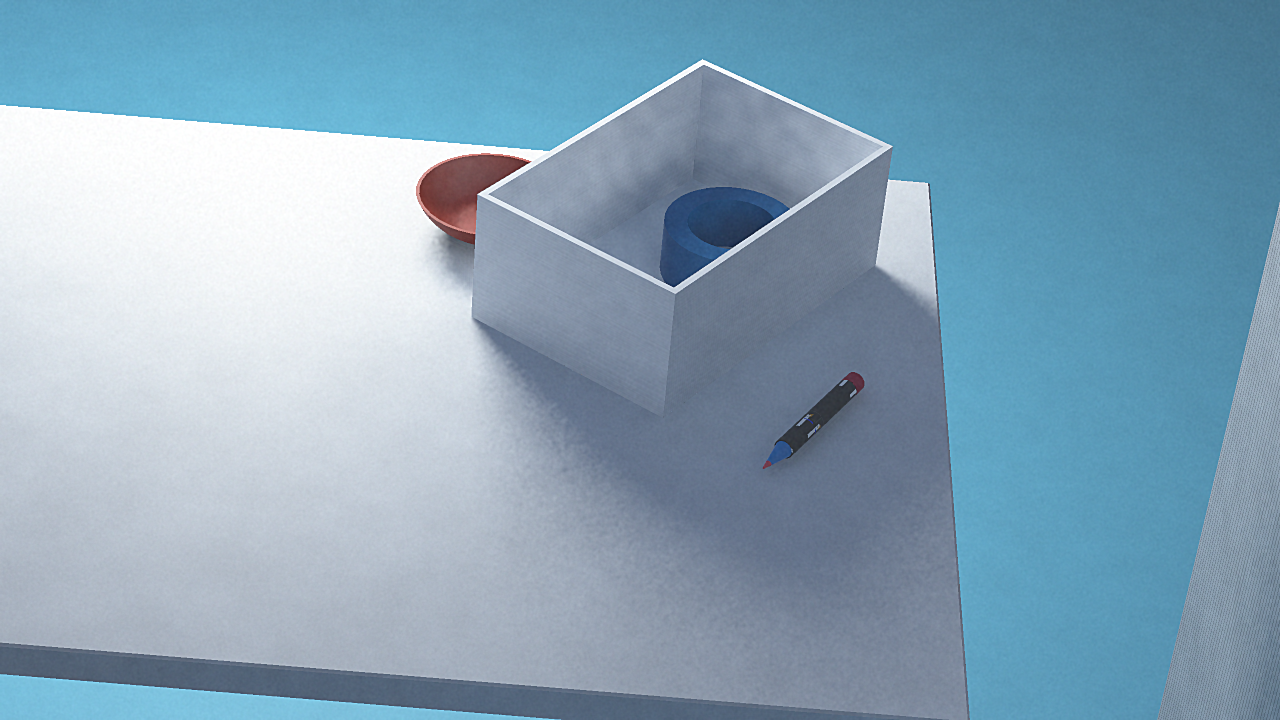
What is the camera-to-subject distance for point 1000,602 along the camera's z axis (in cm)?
326.9

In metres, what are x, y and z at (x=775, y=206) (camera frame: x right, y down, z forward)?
(0.115, -0.130, 2.569)

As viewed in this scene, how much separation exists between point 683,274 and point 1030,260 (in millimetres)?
1373

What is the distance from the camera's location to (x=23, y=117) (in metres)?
2.689

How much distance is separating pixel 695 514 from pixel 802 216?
289 mm

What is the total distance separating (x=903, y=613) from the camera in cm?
223.0

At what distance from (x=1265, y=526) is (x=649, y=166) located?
63.2 cm

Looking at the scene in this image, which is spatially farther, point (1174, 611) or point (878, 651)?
point (1174, 611)

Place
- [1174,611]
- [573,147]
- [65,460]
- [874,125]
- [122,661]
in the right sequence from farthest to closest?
[874,125], [1174,611], [573,147], [65,460], [122,661]

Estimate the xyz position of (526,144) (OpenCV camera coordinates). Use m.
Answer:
(-0.148, -0.281, 3.949)

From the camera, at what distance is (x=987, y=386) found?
11.777 feet

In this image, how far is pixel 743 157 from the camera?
103.74 inches

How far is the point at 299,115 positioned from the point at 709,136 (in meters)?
1.415

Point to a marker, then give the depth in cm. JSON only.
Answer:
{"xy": [816, 418], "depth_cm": 239.0}

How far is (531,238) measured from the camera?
7.895ft

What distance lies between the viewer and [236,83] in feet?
13.181

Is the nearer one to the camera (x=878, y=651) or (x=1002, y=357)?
(x=878, y=651)

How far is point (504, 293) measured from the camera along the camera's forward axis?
8.056 feet
